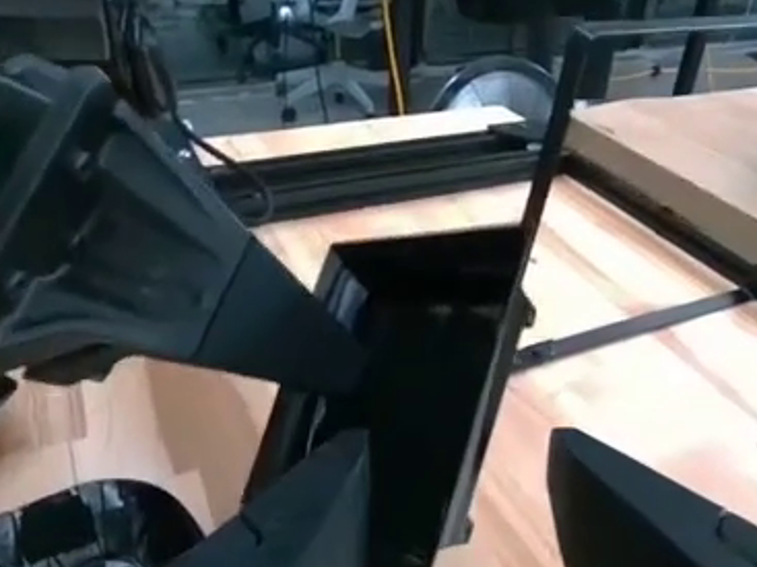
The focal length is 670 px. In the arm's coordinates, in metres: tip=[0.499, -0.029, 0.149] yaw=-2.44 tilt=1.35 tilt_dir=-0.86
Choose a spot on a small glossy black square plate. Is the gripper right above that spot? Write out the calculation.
Small glossy black square plate: at (434, 413)
Going straight down, the gripper lands at: (465, 488)
Offset right in the image: about -0.006 m
Offset up in the image: about 0.017 m
Image right, in the arm's axes = (cos(yaw), sin(yaw)) = (cos(-2.44), sin(-2.44)) = (-0.764, -0.645)
Image up, in the arm's axes = (-sin(yaw), cos(yaw)) = (0.645, -0.764)
Move = offset right * image right + offset up * image up = -0.006 * (-0.764, -0.645) + 0.017 * (0.645, -0.764) = (0.016, -0.009) m
New position = tip + move = (0.499, -0.029) + (0.016, -0.009) = (0.515, -0.038) m
Length of the move = sqrt(0.016^2 + (-0.009)^2) = 0.018 m
Lined up (within 0.02 m)? 0.018 < 0.02, so yes
